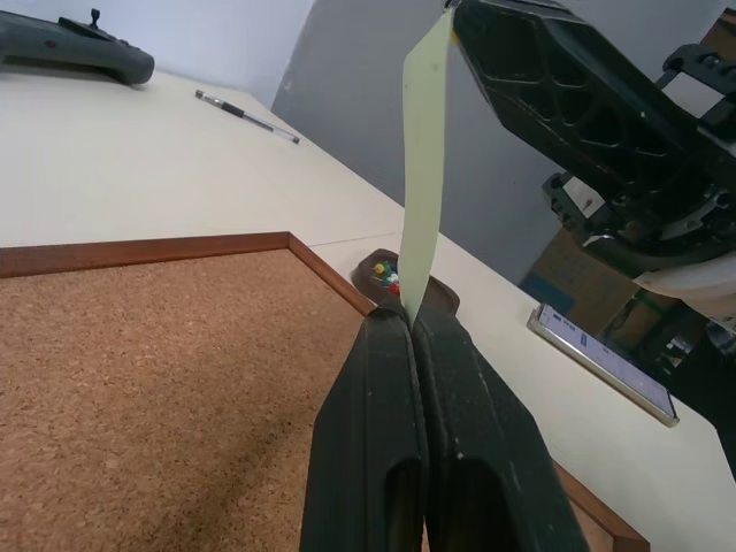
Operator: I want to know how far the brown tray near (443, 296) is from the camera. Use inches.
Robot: I'd estimate 16.2 inches.
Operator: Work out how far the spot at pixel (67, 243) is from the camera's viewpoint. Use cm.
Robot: Depth: 22.5 centimeters.
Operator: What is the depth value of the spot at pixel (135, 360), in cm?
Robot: About 17.8 centimeters from the camera.
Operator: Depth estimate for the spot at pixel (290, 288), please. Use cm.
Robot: Approximately 28.5 centimeters.
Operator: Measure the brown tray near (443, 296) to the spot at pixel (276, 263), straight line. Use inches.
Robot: Looks like 6.7 inches.
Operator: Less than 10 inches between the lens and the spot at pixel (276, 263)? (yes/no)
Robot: No.
